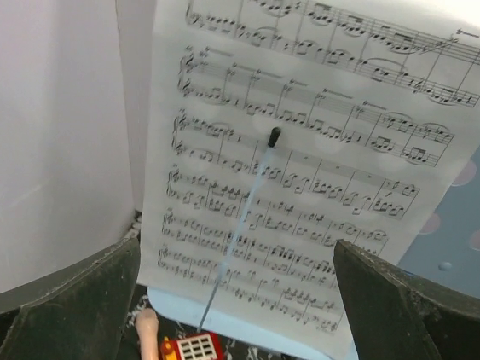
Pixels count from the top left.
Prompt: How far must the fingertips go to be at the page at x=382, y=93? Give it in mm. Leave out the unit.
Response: 129

